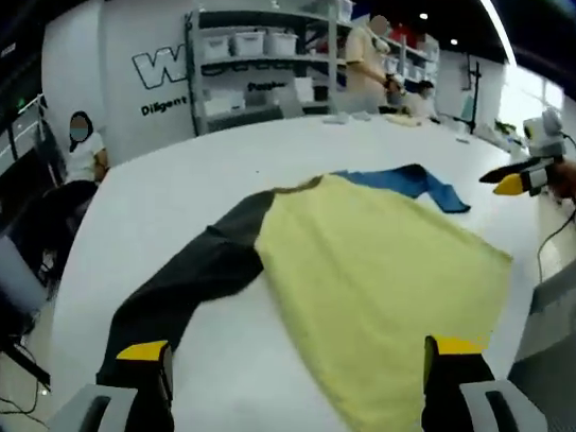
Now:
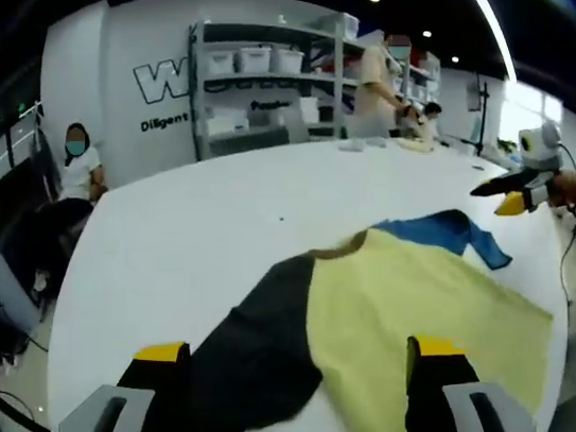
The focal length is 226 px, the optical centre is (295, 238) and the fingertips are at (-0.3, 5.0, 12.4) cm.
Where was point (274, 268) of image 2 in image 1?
[244, 200]
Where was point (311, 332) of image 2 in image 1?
[262, 236]
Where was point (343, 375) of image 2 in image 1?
[280, 266]
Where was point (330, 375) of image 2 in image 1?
[270, 266]
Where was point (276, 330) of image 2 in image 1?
[237, 235]
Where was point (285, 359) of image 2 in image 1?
[239, 251]
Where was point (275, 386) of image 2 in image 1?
[228, 268]
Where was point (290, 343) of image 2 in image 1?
[245, 242]
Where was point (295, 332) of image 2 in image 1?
[251, 236]
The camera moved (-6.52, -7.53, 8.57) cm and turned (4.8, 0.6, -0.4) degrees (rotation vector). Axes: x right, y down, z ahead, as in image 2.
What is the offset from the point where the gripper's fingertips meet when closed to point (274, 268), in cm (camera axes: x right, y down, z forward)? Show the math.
In image 1: (244, 200)
Lens distortion: small
Without the rotation = (244, 200) rotated by (-4.8, -0.6, 0.4) degrees = (242, 219)
Shift in y = 219 - 268 = -49 px
Pixels from centre = 219 - 238 = -19 px
Depth = (focal length · move down - pixels from centre · move ahead) / shift = (226 · (-7.53) - (-19) · 8.57) / (-49) = (-1701.78 - (-162.83)) / (-49) = -1538.95 / (-49) = 31.4 cm
Right of the camera = (x - centre x) · depth / focal length = (274 - 295) · 31.4 / 226 = -2.9 cm
Down from the camera = (y - centre y) · depth / focal length = (268 - 238) · 31.4 / 226 = 4.2 cm
Offset = (right, down, depth) - fingertips = (-2.9, 4.2, 31.4) - (-0.3, 5.0, 12.4) = (-2.6, -0.8, 19.0) cm
Between the fingers? no
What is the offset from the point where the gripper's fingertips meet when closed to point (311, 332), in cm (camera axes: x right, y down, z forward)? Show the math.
In image 1: (262, 236)
Lens distortion: too large to triangulate
Depth ≈ 22.0 cm
Right of the camera ≈ 1.7 cm
Down from the camera ≈ 9.8 cm
Offset = (right, down, depth) - fingertips = (1.7, 9.8, 22.0) - (-0.3, 5.0, 12.4) = (2.0, 4.8, 9.6) cm
Between the fingers? no
